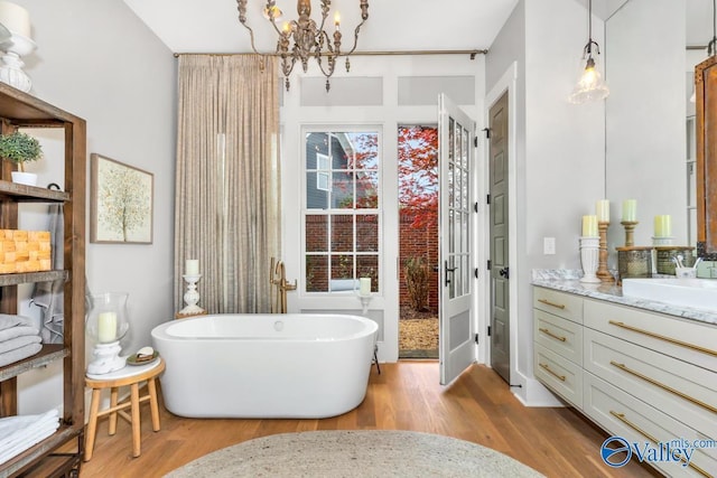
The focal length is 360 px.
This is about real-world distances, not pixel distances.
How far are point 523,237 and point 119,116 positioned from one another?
3.03 meters

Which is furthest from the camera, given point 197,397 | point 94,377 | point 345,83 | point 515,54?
point 345,83

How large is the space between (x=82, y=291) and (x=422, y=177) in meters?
4.44

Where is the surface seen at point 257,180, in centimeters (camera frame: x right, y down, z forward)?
(-91, -52, 326)

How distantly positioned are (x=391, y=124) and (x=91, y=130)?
2.34 meters

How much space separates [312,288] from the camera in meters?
3.53

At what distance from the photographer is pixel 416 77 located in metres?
3.44

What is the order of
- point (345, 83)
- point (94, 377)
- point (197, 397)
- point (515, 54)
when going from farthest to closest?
point (345, 83)
point (515, 54)
point (197, 397)
point (94, 377)

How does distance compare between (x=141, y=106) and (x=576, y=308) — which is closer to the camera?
(x=576, y=308)

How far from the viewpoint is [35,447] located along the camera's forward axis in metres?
1.46

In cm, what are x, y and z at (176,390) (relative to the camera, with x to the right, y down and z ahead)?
(-116, 97, 233)

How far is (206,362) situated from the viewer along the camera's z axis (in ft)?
7.44

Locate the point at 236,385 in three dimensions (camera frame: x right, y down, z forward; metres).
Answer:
(-0.77, 0.92, 2.30)

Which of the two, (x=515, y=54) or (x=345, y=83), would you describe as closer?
(x=515, y=54)

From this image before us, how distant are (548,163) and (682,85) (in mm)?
787

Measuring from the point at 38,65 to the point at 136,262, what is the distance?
140 cm

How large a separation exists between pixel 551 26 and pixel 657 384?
93.4 inches

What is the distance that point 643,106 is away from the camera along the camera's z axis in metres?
2.33

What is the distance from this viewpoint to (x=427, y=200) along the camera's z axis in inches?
213

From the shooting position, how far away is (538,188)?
2.57 meters

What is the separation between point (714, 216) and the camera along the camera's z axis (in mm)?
1834

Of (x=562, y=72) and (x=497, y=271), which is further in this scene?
(x=497, y=271)

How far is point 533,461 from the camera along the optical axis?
1.89 m
